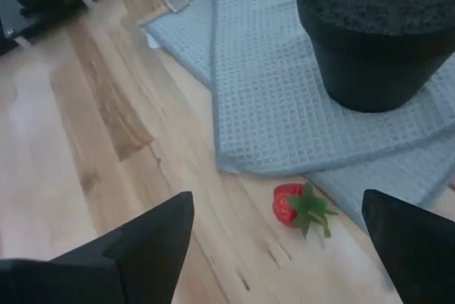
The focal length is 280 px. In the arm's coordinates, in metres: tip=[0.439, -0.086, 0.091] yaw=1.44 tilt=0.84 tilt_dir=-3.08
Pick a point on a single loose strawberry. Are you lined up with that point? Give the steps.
Single loose strawberry: pixel (297, 205)
Spot straight below the gripper: (296, 241)
Offset right in the image ≈ 0.004 m
Offset up in the image ≈ 0.019 m
Image right, in the arm's axes = (cos(yaw), sin(yaw)) = (cos(1.44), sin(1.44)) = (0.130, 0.991)
Image up, in the arm's axes = (-sin(yaw), cos(yaw)) = (-0.991, 0.130)
Move = offset right * image right + offset up * image up = 0.004 * (0.130, 0.991) + 0.019 * (-0.991, 0.130) = (-0.018, 0.006) m
Target = tip + move = (0.439, -0.086) + (-0.018, 0.006) = (0.421, -0.080) m
Length of the move = sqrt((-0.018)^2 + 0.006^2) = 0.019 m
Lined up (within 0.02 m)? 0.019 < 0.02, so yes
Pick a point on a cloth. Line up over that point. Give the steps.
Cloth: pixel (319, 110)
Spot straight below the gripper: (296, 241)
Offset right in the image ≈ 0.027 m
Offset up in the image ≈ 0.107 m
Image right, in the arm's axes = (cos(yaw), sin(yaw)) = (cos(1.44), sin(1.44)) = (0.130, 0.991)
Image up, in the arm's axes = (-sin(yaw), cos(yaw)) = (-0.991, 0.130)
Move = offset right * image right + offset up * image up = 0.027 * (0.130, 0.991) + 0.107 * (-0.991, 0.130) = (-0.103, 0.041) m
Target = tip + move = (0.439, -0.086) + (-0.103, 0.041) = (0.336, -0.045) m
Length of the move = sqrt((-0.103)^2 + 0.041^2) = 0.111 m
Lined up already (within 0.02 m)? 0.111 >= 0.02, so no
